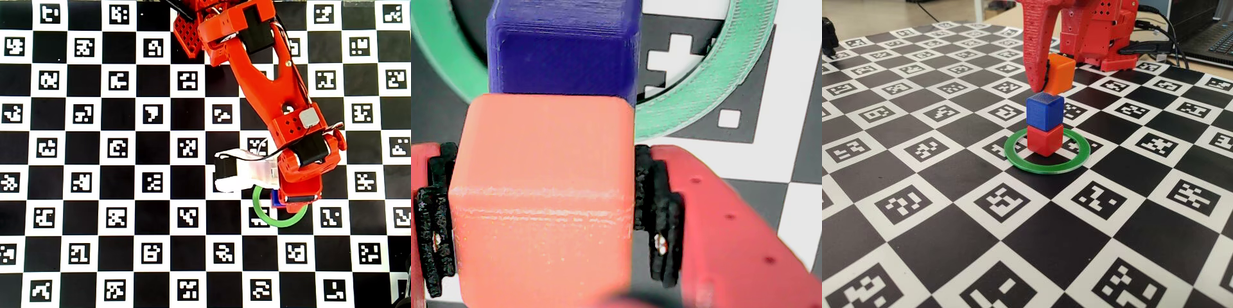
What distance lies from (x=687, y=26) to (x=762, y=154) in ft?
0.118

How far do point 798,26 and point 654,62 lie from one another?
0.107 feet

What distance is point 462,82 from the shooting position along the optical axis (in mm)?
96

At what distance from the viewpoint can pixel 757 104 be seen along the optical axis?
9.7 centimetres

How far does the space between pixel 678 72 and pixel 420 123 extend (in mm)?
65

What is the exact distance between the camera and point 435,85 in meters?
0.098

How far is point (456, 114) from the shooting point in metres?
0.101

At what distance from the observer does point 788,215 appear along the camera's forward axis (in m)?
0.110

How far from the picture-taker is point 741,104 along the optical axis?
0.317 feet

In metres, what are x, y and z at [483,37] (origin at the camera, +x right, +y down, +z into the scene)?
(-0.033, -0.026, 0.093)

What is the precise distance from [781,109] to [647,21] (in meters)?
0.037

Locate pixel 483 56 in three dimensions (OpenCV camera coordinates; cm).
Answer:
(-3.4, -2.2, 9.4)

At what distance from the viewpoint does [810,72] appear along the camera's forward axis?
9.3cm

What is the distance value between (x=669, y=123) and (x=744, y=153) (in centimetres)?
2.0

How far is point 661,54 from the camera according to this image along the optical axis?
9.3 cm

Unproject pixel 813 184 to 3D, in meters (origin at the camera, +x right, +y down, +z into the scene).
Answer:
(0.046, 0.008, 0.105)

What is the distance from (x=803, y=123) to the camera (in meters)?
0.098
